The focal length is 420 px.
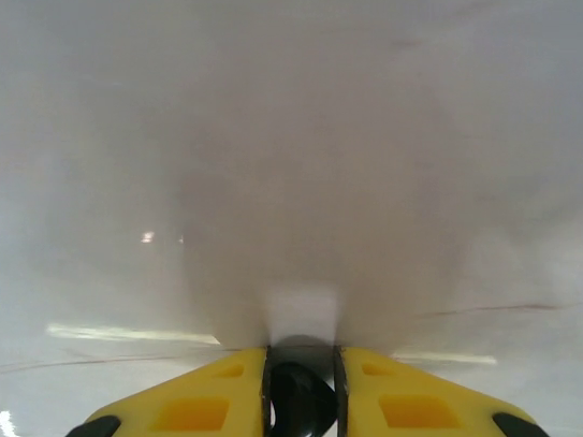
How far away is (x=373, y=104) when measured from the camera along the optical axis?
64mm

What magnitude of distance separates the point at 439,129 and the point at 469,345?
0.160 ft

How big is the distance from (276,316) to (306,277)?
1.2cm

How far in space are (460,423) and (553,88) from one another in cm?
5.1

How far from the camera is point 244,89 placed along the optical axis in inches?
2.50

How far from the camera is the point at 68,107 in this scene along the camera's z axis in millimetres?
66

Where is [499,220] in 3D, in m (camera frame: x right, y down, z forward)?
(0.036, 0.000, 0.073)

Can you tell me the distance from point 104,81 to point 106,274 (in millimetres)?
38

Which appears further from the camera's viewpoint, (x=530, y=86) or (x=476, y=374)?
(x=476, y=374)

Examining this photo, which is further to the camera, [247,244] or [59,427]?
[59,427]

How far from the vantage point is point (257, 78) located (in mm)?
63

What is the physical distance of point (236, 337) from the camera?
90mm

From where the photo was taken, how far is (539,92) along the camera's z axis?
0.202ft

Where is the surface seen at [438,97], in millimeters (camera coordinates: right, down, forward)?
(22, -18, 63)

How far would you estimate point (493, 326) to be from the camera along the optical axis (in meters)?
0.09

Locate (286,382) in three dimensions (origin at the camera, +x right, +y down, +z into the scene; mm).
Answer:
(-1, 34, 89)

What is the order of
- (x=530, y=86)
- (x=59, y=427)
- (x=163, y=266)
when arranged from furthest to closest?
(x=59, y=427), (x=163, y=266), (x=530, y=86)

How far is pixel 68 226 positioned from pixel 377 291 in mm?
59

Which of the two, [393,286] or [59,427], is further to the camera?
[59,427]

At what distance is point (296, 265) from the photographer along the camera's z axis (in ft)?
0.26

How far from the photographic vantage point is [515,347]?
0.288 ft

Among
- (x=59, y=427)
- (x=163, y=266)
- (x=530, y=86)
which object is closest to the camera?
(x=530, y=86)
